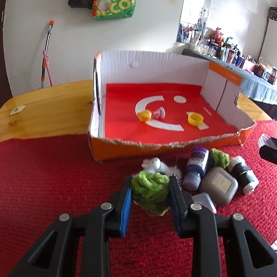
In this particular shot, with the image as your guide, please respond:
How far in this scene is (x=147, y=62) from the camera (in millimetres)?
299

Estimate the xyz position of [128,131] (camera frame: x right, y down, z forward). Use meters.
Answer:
(-0.015, -0.012, 0.231)

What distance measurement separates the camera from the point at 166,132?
9.18 inches

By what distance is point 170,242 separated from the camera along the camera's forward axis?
0.116m

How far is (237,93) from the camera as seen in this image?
0.234 metres

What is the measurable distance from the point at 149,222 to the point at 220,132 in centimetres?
20.8

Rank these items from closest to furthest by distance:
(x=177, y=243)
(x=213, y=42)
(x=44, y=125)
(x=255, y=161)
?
(x=177, y=243) < (x=255, y=161) < (x=44, y=125) < (x=213, y=42)

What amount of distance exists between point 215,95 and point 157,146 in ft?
0.833

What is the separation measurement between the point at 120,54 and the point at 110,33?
1.032 meters

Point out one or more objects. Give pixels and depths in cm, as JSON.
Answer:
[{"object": "grey square case", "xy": [218, 185], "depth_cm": 14.7}, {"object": "fuzzy green yarn ball", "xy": [151, 187], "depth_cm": 9.9}, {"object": "red floor", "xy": [160, 135], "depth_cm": 22.6}, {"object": "yellow cap", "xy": [195, 119], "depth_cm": 26.8}, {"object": "small white fluffy toy", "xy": [155, 164], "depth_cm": 16.7}, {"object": "dark blue bottle", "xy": [197, 166], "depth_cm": 16.1}]

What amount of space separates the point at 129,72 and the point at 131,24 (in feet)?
3.455

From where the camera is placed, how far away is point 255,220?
12.0cm

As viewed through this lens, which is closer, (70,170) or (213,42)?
(70,170)

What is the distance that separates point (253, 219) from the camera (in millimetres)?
121

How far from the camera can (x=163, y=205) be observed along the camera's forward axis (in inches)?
3.89

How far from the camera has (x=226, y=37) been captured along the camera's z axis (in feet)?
3.319

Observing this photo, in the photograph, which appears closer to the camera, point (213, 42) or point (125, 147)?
point (125, 147)

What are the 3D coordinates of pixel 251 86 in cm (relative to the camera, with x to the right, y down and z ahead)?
(85.7, -41.8, 78.2)
